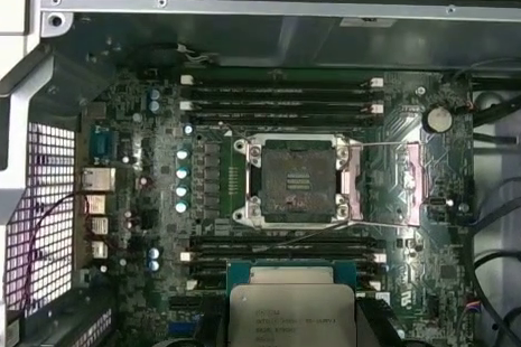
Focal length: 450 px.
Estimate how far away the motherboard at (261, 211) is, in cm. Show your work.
Real size ≈ 30.0 cm
Edges: (84, 213), (470, 210)
Apparent size = √((470 − 84)² + (213 − 210)²) = 386 px
Depth = focal length × real size ÷ apparent size = 450 × 30.0 ÷ 386 = 35.0 cm
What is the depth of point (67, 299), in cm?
30.1
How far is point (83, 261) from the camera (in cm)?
32.7
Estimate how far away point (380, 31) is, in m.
0.27
